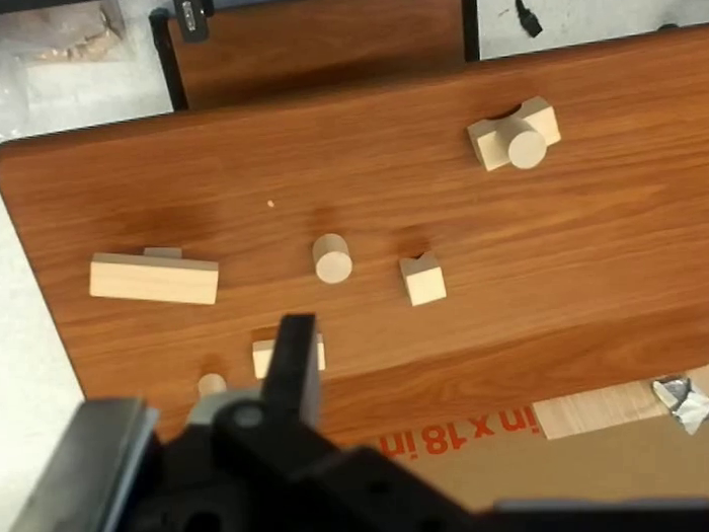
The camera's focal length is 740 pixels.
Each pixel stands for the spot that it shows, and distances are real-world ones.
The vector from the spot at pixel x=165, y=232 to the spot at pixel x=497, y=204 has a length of 27cm.
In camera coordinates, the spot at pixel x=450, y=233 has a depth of 63cm.
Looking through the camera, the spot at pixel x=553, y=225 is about 64cm away.
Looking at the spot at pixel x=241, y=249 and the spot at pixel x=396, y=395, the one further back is the spot at pixel x=396, y=395.
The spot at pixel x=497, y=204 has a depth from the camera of 62cm.
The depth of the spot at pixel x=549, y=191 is 62cm.
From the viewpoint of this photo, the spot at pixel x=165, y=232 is 59cm away.
